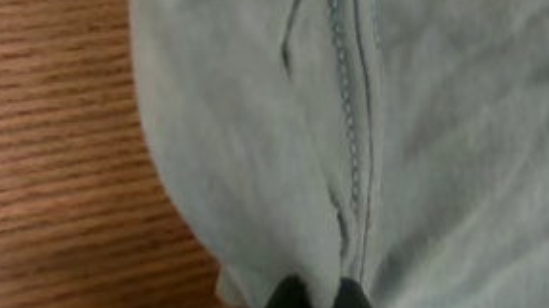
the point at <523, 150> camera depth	11.6 centimeters
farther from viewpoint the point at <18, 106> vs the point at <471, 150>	the point at <471, 150>
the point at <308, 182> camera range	10.4 centimeters
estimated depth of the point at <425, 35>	10.5 centimeters
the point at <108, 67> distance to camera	9.4 centimeters
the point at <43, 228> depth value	9.7 centimeters
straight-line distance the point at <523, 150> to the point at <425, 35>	3.1 centimeters
